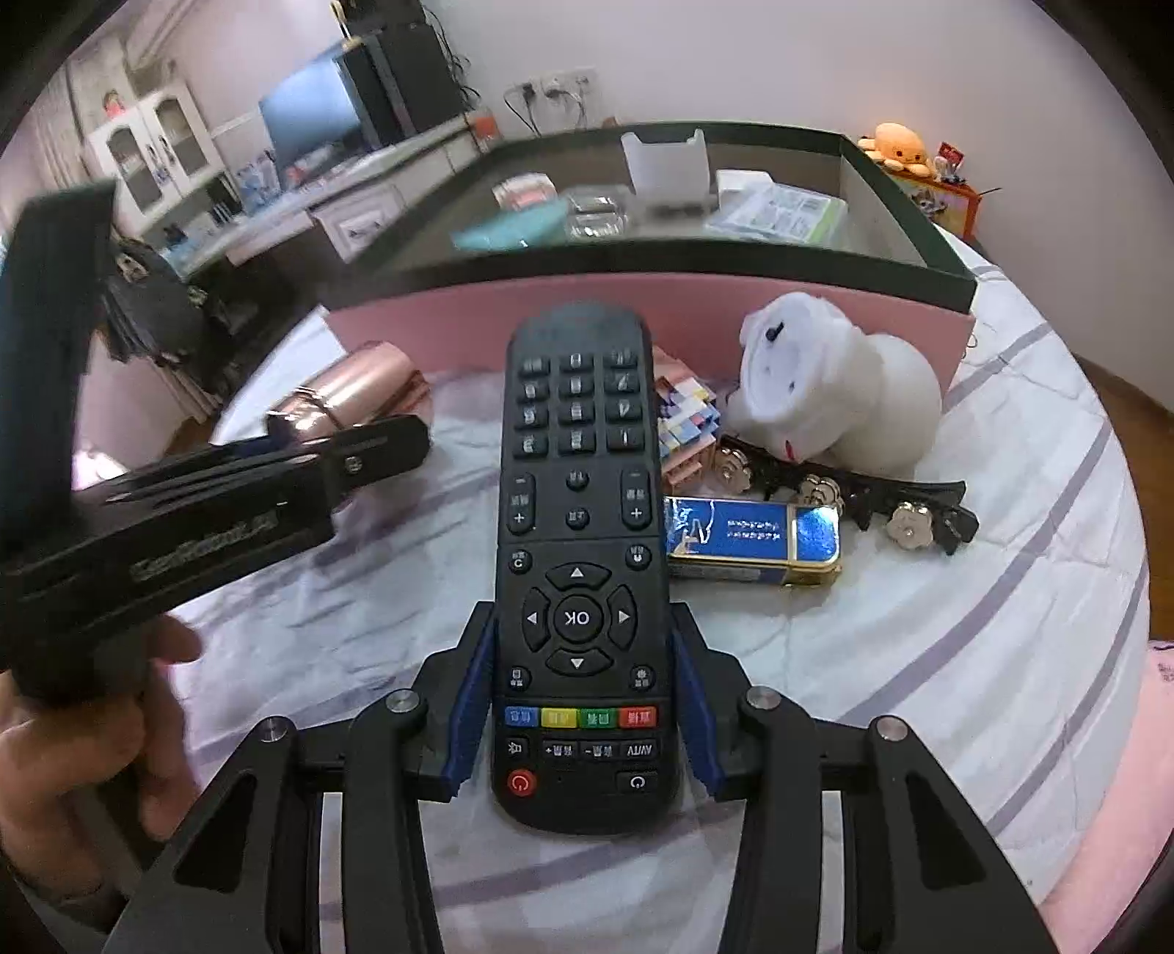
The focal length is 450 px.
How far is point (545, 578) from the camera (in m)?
0.109
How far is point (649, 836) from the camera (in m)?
0.089
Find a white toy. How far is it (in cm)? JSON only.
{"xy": [837, 390], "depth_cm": 9.7}
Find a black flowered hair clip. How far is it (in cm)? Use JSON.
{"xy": [866, 500], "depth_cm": 11.6}
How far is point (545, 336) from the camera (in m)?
0.136
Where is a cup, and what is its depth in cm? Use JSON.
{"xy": [353, 386], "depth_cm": 13.8}
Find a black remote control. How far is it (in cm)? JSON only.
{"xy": [580, 558], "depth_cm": 10.9}
